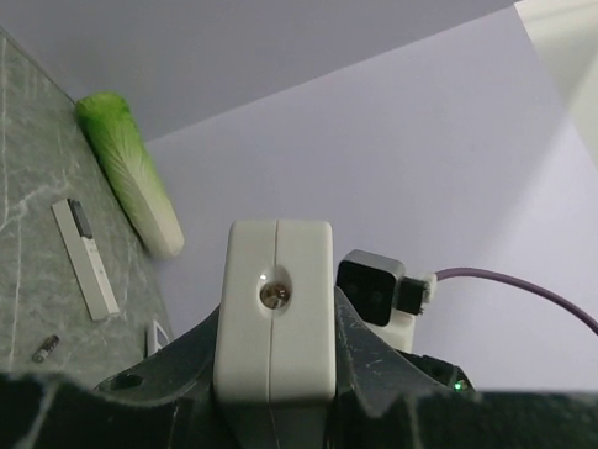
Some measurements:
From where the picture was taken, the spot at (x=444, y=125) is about 0.959 m away.
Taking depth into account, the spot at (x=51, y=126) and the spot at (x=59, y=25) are 0.148 m apart.
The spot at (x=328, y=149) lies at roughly 0.965 m from the camera.
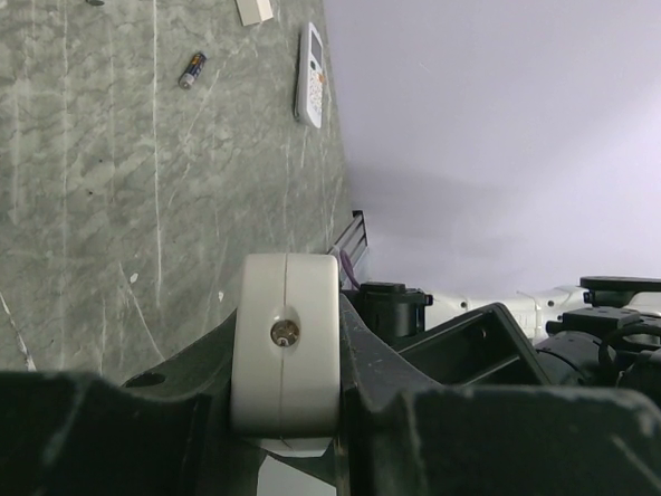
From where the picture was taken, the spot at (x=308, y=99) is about 0.545 m away.
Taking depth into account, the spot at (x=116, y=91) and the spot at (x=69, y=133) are 0.052 m apart.
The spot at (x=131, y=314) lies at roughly 0.296 m from the camera.
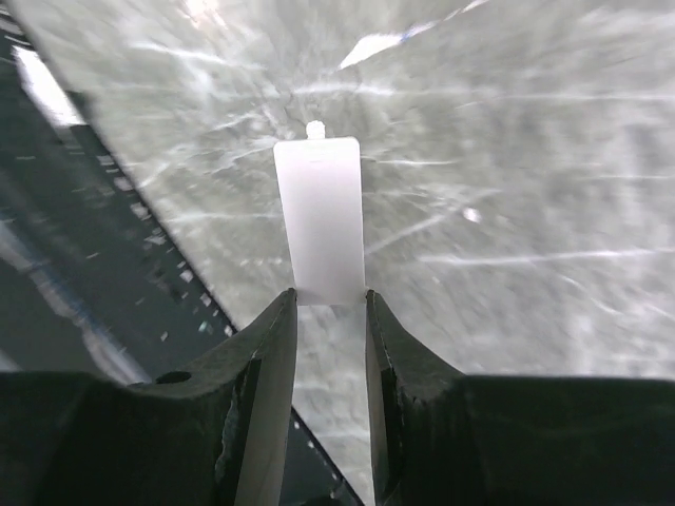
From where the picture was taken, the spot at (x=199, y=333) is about 0.222 m away.
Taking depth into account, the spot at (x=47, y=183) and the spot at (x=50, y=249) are 0.033 m apart.
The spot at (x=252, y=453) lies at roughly 0.075 m from the camera.
